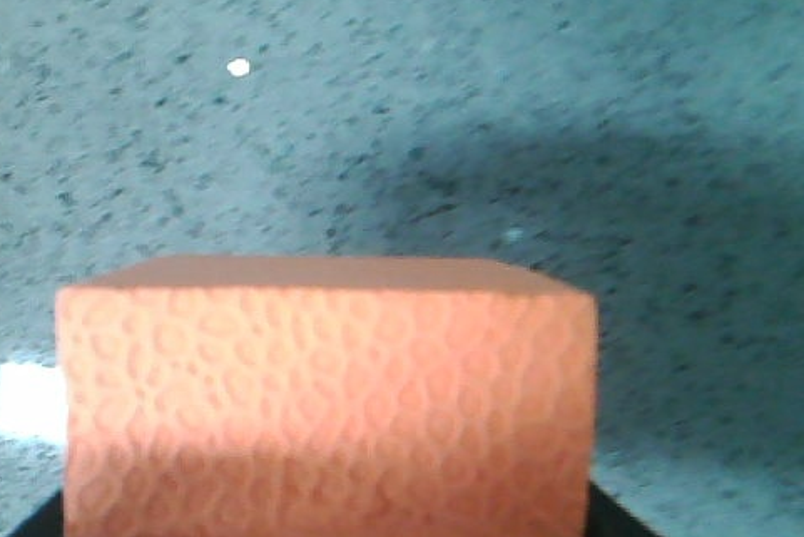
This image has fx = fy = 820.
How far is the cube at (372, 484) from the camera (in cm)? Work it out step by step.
Physical size ≈ 5.7 cm
Edges: (66, 484), (585, 484)
Size in the image = 585 - 66 = 519 px
Depth = focal length * physical size / size in the image = 820 * 5.7 / 519 = 9.0 cm
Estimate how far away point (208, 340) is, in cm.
9.1
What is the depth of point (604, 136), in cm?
19.6
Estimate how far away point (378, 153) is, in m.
0.205
